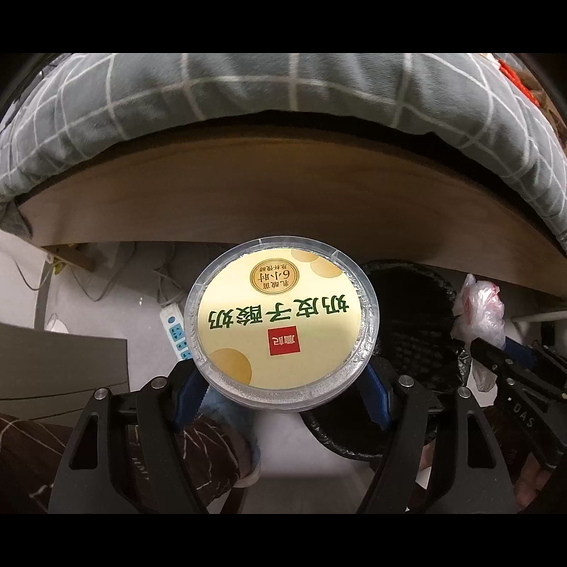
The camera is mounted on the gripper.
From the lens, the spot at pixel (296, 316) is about 89mm away.
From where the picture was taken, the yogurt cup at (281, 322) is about 87mm away.
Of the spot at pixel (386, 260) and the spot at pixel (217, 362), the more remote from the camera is the spot at pixel (386, 260).
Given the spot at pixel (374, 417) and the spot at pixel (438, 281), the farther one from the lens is the spot at pixel (438, 281).
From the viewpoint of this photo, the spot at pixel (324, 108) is 74mm away.
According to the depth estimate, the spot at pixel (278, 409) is 71mm from the camera.
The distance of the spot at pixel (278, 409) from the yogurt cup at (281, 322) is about 35mm.
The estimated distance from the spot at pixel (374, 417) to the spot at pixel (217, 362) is 66mm.
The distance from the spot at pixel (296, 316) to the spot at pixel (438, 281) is 277mm.
